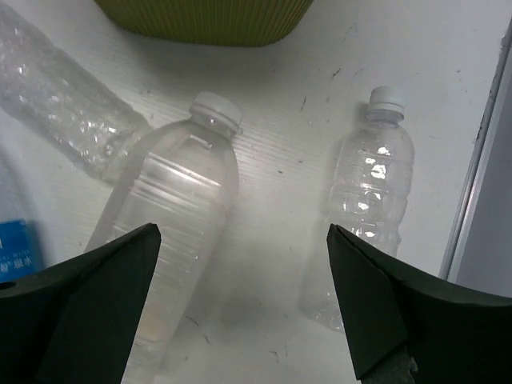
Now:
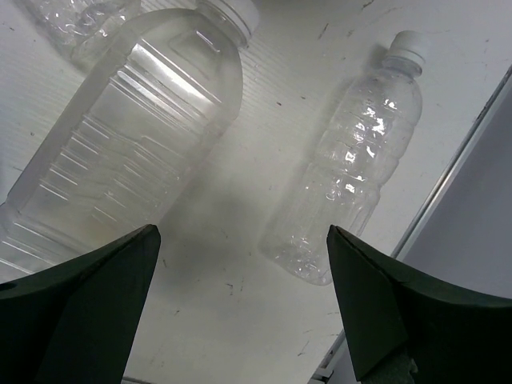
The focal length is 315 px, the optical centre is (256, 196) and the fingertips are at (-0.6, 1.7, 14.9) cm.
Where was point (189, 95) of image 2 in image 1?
[194, 187]
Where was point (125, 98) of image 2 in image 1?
[143, 200]
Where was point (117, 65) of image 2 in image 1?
[133, 176]
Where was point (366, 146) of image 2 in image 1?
[373, 193]
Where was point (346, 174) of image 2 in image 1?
[364, 224]
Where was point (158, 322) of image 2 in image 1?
out of view
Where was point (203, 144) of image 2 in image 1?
[213, 223]
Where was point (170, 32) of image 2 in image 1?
[170, 142]
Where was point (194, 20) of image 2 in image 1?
[188, 127]
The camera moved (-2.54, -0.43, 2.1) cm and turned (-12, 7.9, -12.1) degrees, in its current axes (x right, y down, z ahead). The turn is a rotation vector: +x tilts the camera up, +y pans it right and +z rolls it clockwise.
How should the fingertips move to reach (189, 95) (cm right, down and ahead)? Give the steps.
In image 1: (194, 187)
Lens distortion: small
With the camera's turn undone = (194, 187) rotated by (12, -7.9, 12.1) degrees = (155, 100)
Disparity in x = 155 - 189 = -34 px
Pixels from centre = 155 - 256 = -101 px
Depth = (focal length · move right - pixels from centre · move ahead) / disparity = (315 · (-2.54) - (-101) · 2.1) / (-34) = (-800.1 - (-212.1)) / (-34) = -588 / (-34) = 17.3 cm
Right of the camera = (x - centre x) · depth / focal length = (189 - 256) · 17.3 / 315 = -3.7 cm
Down from the camera = (y - centre y) · depth / focal length = (95 - 196) · 17.3 / 315 = -5.5 cm
Offset = (right, down, depth) - fingertips = (-3.7, -5.5, 17.3) - (-0.6, 1.7, 14.9) = (-3.1, -7.2, 2.4) cm
Would the fingertips close on that exact spot? no
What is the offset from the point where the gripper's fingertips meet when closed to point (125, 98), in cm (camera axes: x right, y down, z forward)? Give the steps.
In image 1: (143, 200)
Lens distortion: small
With the camera's turn undone = (143, 200) rotated by (12, -7.9, 12.1) degrees = (96, 101)
Disparity in x = 96 - 125 = -29 px
Pixels from centre = 96 - 256 = -160 px
Depth = (focal length · move right - pixels from centre · move ahead) / disparity = (315 · (-2.54) - (-160) · 2.1) / (-29) = (-800.1 - (-336)) / (-29) = -464.1 / (-29) = 16.0 cm
Right of the camera = (x - centre x) · depth / focal length = (125 - 256) · 16.0 / 315 = -6.7 cm
Down from the camera = (y - centre y) · depth / focal length = (98 - 196) · 16.0 / 315 = -5.0 cm
Offset = (right, down, depth) - fingertips = (-6.7, -5.0, 16.0) - (-0.6, 1.7, 14.9) = (-6.1, -6.7, 1.1) cm
Would the fingertips close on that exact spot? no
